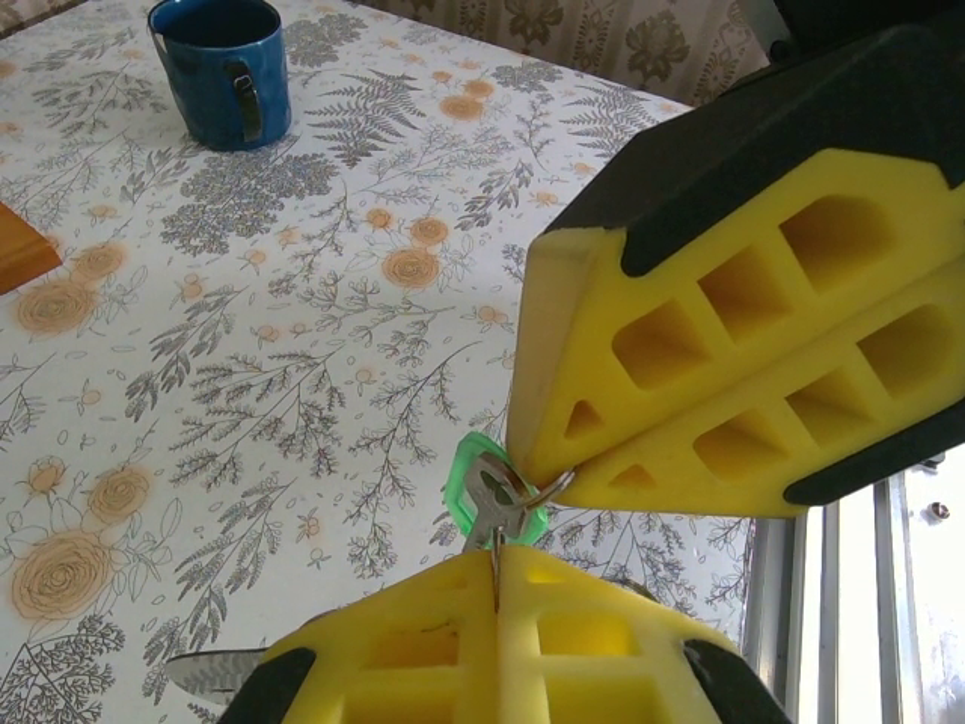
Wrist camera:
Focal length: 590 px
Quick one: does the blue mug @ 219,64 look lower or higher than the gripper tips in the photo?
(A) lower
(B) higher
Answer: B
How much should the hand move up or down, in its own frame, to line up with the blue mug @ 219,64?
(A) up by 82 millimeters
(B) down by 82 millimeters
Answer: A
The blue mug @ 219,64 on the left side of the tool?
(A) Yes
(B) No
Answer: A
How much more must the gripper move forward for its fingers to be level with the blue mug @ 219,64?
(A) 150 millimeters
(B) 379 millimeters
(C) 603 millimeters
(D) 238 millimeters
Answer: B
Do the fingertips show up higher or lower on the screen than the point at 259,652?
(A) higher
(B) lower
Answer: A
